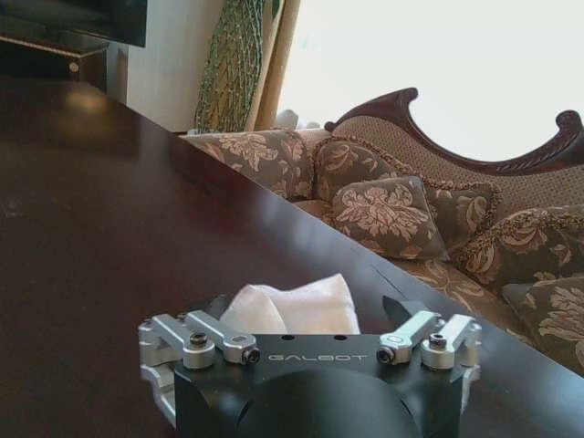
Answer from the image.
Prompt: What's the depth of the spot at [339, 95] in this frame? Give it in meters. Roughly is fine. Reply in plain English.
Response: The spot at [339, 95] sits about 2.3 m away.

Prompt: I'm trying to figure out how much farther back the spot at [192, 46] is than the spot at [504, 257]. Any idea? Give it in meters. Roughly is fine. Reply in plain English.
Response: 1.5 m more distance.

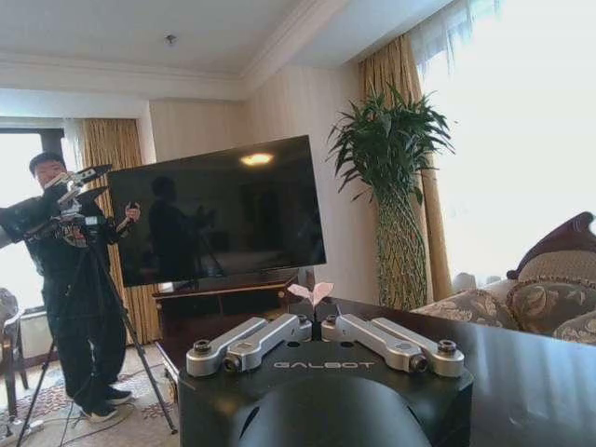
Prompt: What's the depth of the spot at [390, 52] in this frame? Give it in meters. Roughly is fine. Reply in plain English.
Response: The spot at [390, 52] sits about 2.8 m away.

